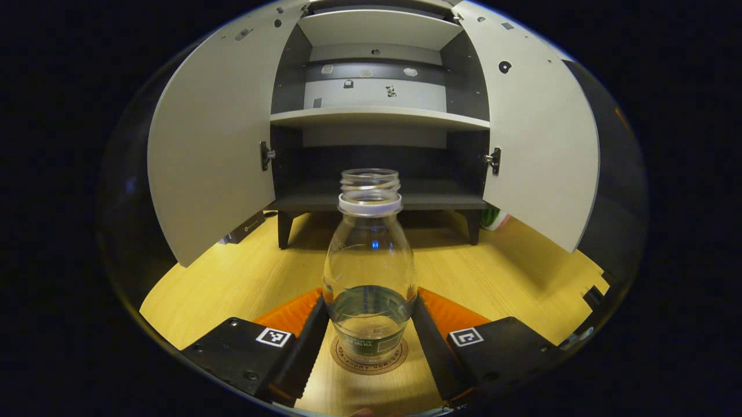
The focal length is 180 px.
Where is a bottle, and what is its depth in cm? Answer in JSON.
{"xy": [370, 272], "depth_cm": 9.2}
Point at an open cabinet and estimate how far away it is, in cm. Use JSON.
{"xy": [377, 115], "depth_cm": 30.3}
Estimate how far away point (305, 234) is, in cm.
44.9
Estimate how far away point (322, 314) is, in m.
0.10
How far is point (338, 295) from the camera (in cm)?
9.8
